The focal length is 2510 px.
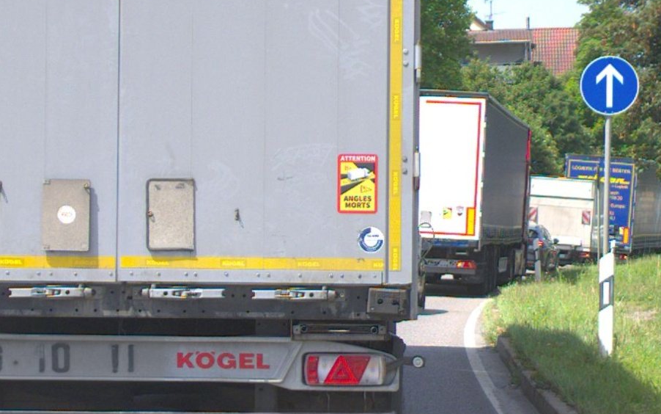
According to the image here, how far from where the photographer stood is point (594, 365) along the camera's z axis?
20.1 meters

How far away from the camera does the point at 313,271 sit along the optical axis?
10495 millimetres

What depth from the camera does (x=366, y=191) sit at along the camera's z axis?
10541 mm

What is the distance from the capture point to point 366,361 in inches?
420

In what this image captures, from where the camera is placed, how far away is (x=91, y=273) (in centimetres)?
1057

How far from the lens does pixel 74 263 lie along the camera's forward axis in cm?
1057

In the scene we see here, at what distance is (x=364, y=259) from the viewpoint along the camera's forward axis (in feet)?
34.5

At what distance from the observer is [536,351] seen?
23944 millimetres
